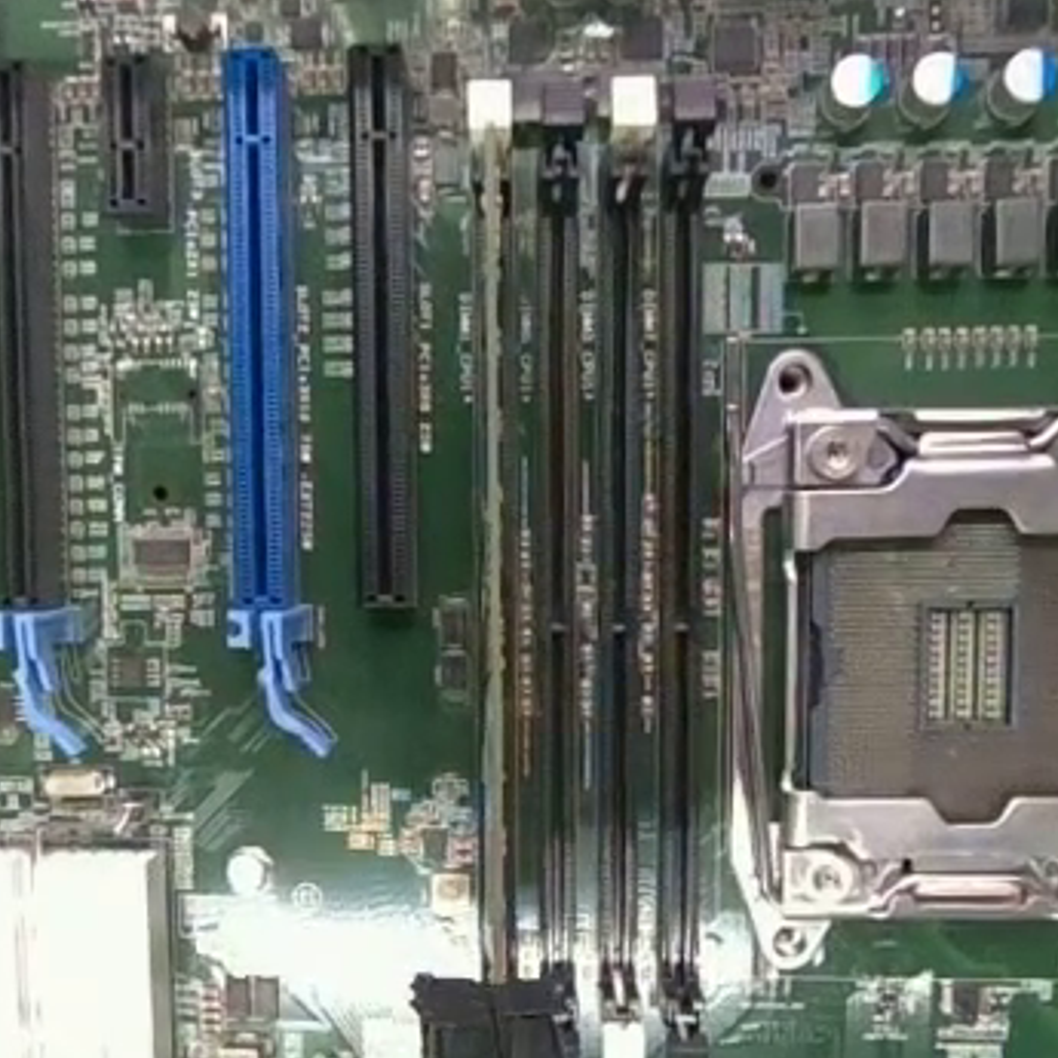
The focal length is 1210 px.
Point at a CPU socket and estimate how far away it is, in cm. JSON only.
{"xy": [976, 688], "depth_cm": 19.9}
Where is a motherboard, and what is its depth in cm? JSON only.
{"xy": [663, 458], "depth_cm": 20.0}
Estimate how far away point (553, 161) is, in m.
0.19
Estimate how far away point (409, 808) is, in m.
0.21
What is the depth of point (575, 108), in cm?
18.0
